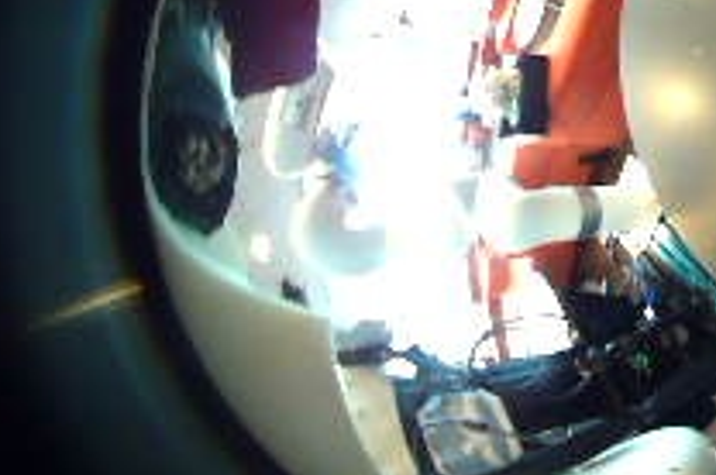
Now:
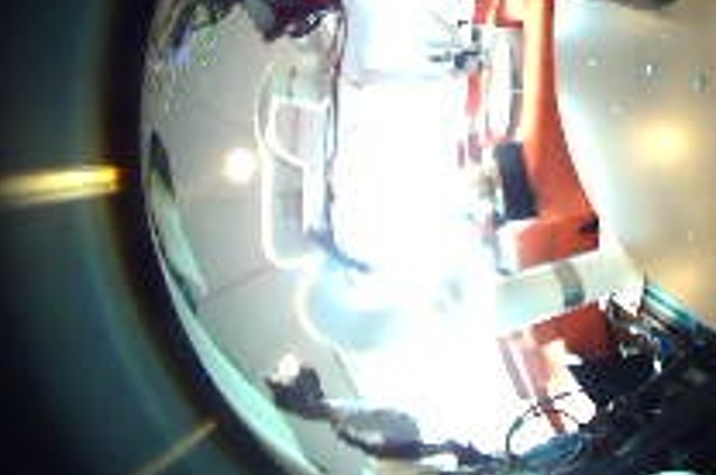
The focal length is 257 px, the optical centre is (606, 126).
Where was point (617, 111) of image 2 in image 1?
[699, 54]
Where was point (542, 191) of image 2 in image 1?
[558, 111]
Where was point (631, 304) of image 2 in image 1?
[634, 246]
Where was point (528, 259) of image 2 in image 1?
[522, 174]
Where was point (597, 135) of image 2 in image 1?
[662, 72]
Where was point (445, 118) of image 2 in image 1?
[466, 16]
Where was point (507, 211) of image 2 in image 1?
[519, 123]
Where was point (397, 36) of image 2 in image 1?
out of view
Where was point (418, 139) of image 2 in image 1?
[434, 32]
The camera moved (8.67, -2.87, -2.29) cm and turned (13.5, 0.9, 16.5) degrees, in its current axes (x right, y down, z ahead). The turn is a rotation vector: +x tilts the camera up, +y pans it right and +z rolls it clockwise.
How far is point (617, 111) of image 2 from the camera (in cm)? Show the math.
Match in image 1: (699, 54)
Lens distortion: small
With the camera's turn undone = (699, 54) rotated by (-13.5, -0.9, -16.5) degrees = (676, 94)
Shift in x = 676 - 617 = 59 px
Pixels from centre = 676 - 606 = 70 px
Depth = (focal length × move right - pixels from centre × move ahead) / shift = (257 × 8.67 - 70 × (-2.29)) / 59 = (2228.19 - (-160.3)) / 59 = 2388.49 / 59 = 40.5 cm
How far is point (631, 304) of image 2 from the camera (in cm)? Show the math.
Match in image 1: (634, 246)
Lens distortion: too large to triangulate
Depth ≈ 47.1 cm
